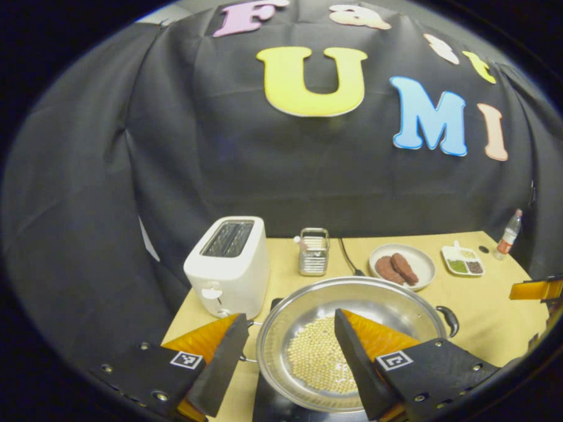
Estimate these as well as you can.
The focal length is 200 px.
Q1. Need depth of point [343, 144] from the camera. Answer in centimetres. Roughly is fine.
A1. about 56 centimetres

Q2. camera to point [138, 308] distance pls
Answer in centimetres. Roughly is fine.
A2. about 45 centimetres

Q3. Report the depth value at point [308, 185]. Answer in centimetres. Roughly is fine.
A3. about 63 centimetres

